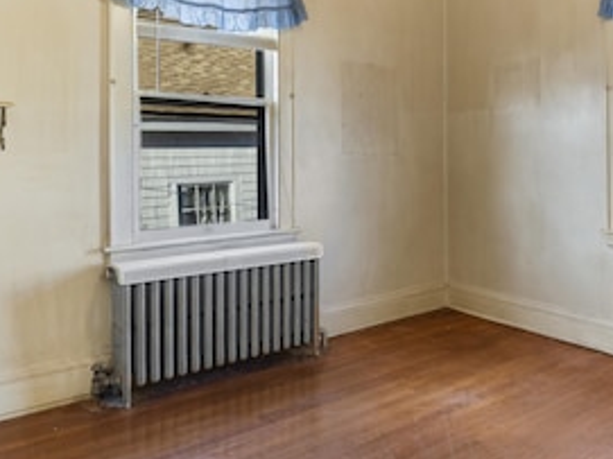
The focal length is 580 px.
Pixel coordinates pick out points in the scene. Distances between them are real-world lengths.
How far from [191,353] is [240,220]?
0.84 meters

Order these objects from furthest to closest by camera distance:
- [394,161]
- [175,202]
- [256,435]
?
[394,161]
[175,202]
[256,435]

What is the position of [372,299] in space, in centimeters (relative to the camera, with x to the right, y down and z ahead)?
(52, 48, 439)

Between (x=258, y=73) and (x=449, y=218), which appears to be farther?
(x=449, y=218)

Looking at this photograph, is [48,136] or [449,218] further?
[449,218]

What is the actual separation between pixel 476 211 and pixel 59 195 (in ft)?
8.83

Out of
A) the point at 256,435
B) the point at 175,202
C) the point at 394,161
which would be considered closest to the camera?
the point at 256,435

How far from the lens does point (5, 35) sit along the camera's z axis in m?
3.13

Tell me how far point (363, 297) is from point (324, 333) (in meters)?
0.49

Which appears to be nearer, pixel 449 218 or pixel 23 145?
pixel 23 145

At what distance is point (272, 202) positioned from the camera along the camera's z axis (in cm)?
400

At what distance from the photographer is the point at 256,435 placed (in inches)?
116

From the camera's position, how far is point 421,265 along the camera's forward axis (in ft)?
15.1

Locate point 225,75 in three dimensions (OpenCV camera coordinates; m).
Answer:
(-0.47, -0.98, 3.76)

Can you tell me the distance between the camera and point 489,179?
420 cm

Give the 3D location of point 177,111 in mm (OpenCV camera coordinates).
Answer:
(-713, -720, 3651)

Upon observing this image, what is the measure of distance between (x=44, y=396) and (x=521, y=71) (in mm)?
3343

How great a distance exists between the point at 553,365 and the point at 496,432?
0.91 m

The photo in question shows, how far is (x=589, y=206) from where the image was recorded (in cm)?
347

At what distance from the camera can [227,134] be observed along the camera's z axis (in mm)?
3843

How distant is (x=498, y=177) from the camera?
4123mm

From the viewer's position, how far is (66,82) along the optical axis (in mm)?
3291

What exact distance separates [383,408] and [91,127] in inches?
82.1
